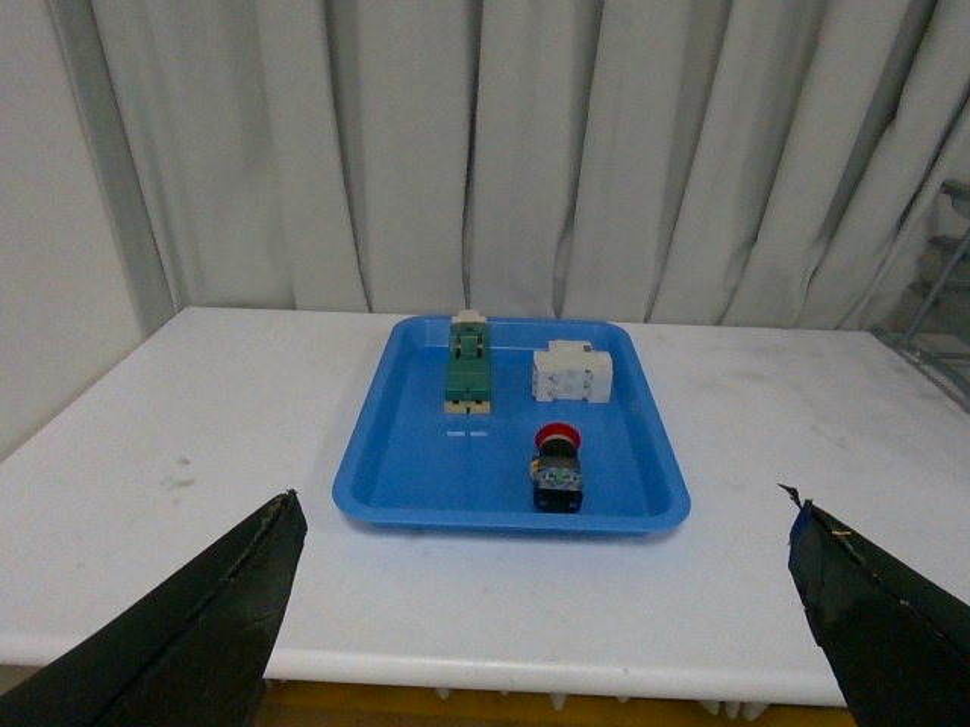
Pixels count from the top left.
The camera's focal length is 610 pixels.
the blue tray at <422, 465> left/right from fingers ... left 6.1 centimetres
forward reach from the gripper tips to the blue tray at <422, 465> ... 32.7 centimetres
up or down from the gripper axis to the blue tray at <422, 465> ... down
